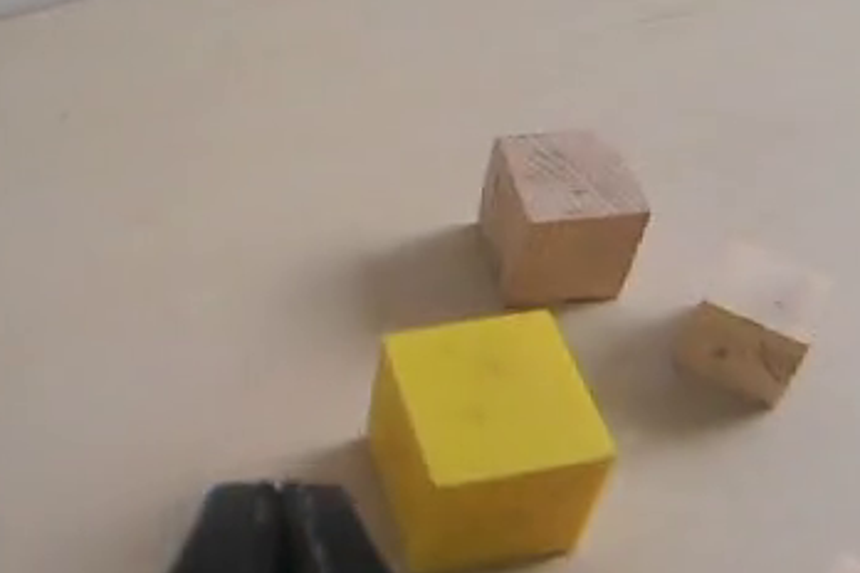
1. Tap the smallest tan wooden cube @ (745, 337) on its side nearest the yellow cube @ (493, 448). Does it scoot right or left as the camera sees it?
right
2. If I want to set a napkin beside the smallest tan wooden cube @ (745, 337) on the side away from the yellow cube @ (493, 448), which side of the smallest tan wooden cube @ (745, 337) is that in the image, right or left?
right
